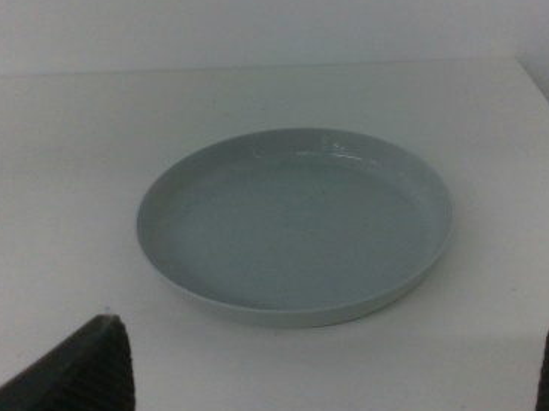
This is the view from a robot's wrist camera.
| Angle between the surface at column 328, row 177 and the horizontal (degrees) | 2 |
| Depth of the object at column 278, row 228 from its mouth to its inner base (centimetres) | 1.6 |
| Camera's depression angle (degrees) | 35 |
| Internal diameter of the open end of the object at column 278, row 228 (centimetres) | 17.0 |
